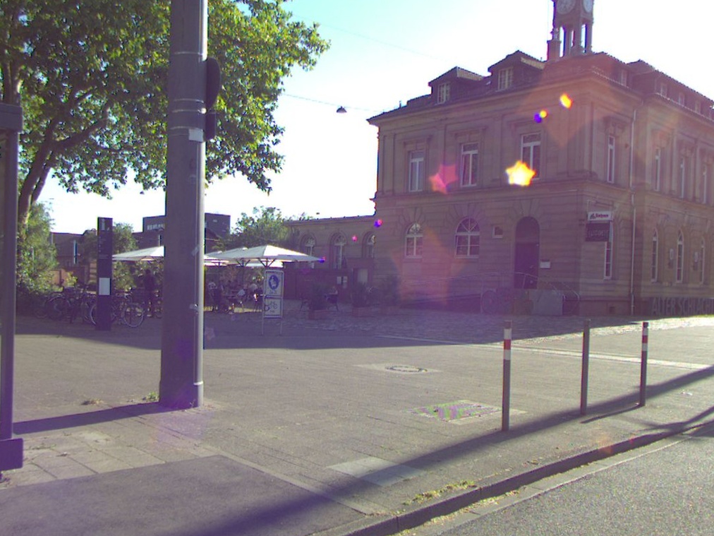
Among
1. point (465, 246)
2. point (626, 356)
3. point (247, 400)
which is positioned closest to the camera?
point (247, 400)

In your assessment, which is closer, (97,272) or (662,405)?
(662,405)

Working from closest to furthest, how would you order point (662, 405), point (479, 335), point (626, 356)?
point (662, 405)
point (626, 356)
point (479, 335)

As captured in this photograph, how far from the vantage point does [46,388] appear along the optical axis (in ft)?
25.4

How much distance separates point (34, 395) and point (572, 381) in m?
8.20

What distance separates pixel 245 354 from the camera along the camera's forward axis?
12.2m

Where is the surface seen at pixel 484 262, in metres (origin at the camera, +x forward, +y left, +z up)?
(35.89, -6.15, 0.24)

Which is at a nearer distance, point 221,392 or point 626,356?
point 221,392

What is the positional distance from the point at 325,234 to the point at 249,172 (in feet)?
98.5

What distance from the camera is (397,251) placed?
130 ft

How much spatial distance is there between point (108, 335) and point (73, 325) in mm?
2778

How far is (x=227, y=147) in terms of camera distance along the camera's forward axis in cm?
2218

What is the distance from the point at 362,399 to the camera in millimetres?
8359

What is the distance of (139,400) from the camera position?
7.32 meters

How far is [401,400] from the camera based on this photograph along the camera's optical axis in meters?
8.47

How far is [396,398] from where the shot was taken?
8604 mm

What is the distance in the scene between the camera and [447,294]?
35.5 metres

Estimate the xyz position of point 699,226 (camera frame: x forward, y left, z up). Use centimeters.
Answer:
(4104, -1825, 210)

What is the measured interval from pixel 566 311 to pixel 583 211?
450cm

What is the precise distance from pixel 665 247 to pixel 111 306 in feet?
99.8

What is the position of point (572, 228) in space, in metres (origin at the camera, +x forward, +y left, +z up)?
(32.99, -9.43, 1.66)

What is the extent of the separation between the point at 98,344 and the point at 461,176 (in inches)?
1078
